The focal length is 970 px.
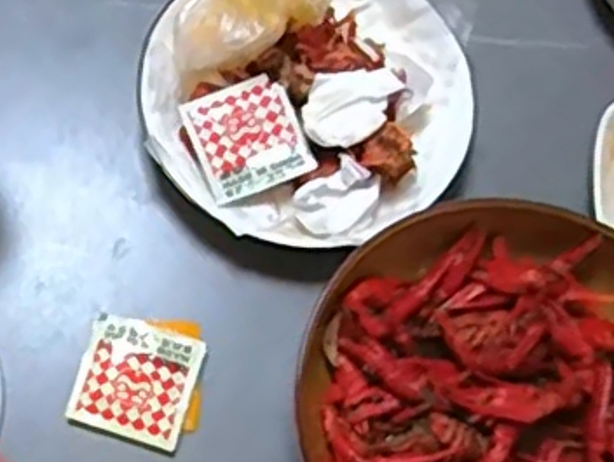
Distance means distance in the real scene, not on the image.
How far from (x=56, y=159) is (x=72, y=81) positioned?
5.7 centimetres

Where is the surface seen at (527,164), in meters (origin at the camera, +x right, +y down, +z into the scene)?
(0.131, -0.040, 0.621)

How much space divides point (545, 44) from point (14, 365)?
40.4cm

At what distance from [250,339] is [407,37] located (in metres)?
0.223

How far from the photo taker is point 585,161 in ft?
2.076

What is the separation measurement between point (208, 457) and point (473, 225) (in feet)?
0.658

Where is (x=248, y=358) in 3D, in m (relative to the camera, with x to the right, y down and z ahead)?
(-0.035, 0.075, 0.575)

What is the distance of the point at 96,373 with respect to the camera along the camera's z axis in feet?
1.803

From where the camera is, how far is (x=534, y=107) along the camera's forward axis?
2.121 ft

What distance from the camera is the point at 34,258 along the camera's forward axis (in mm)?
576

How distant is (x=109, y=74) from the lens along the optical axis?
630 mm

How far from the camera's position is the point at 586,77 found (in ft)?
2.208

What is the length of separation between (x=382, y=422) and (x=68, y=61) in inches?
12.00

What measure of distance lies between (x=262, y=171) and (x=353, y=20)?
12.3 cm

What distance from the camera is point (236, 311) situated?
0.586 m

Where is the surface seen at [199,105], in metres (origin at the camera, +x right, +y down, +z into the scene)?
(-0.065, -0.076, 0.584)

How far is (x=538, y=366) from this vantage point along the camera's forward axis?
574 millimetres

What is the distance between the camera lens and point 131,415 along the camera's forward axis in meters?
0.544
